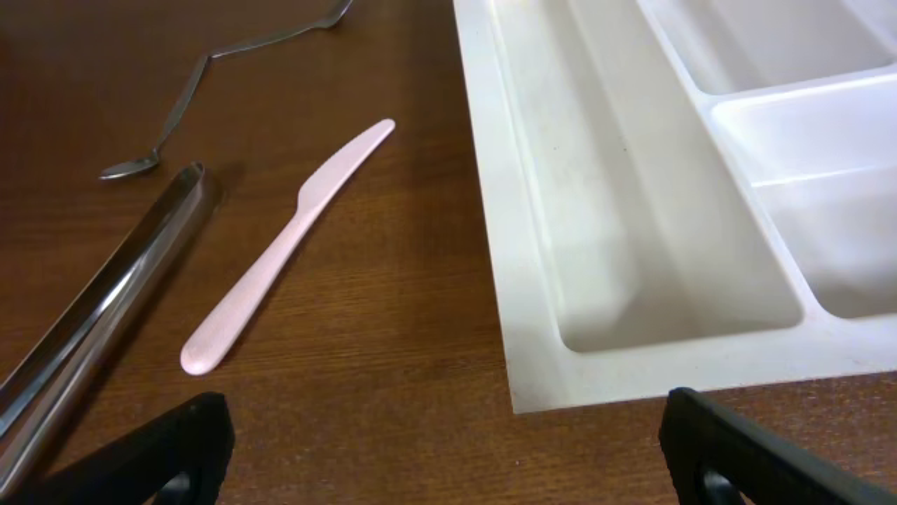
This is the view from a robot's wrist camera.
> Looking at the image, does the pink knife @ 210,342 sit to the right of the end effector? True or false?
False.
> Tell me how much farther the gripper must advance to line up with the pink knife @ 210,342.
Roughly 10.4 cm ahead of the tips.
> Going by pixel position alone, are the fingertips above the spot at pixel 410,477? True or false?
True.
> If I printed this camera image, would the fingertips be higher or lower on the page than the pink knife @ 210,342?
In the camera image, the fingertips appear lower than the pink knife @ 210,342.
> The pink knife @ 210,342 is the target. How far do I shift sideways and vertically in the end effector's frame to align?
You'd move 11.4 cm left and 6.1 cm down.
